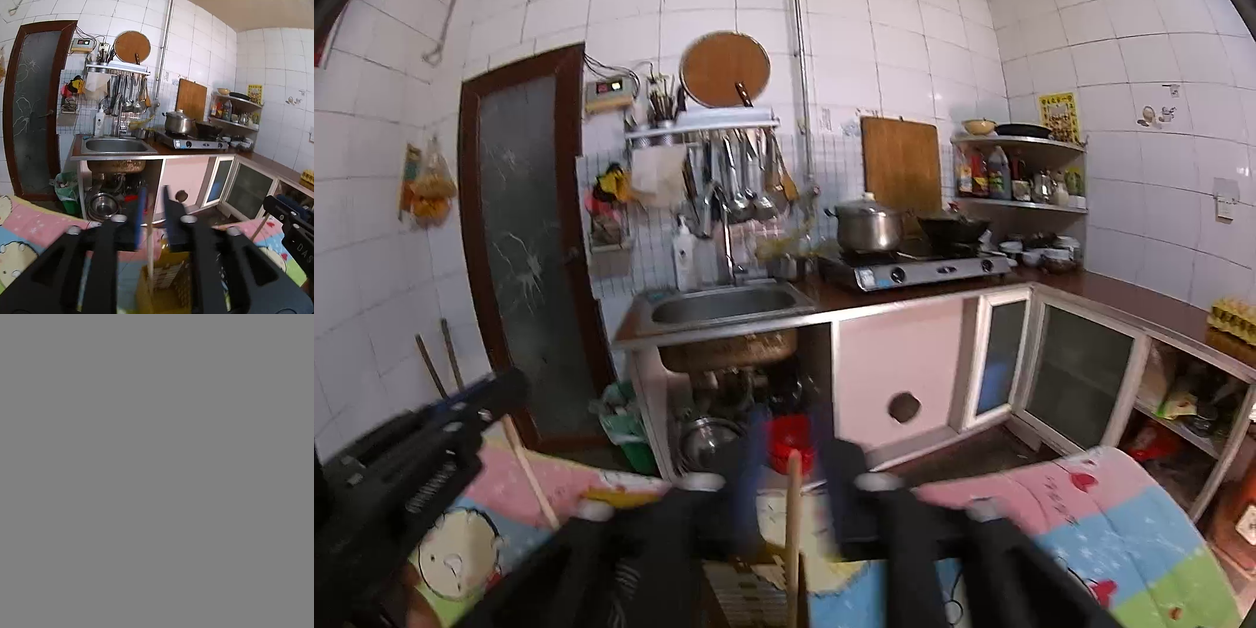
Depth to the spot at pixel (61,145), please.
The camera is 3.9 feet from the spot at pixel (61,145).

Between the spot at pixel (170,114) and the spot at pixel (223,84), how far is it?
About 4.0 feet, straight-line.

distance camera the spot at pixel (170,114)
Roughly 4.0 feet from the viewpoint.

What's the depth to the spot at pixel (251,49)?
Maybe 4.9 feet.

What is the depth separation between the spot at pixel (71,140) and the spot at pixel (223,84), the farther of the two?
Depth difference is 2.0 feet.

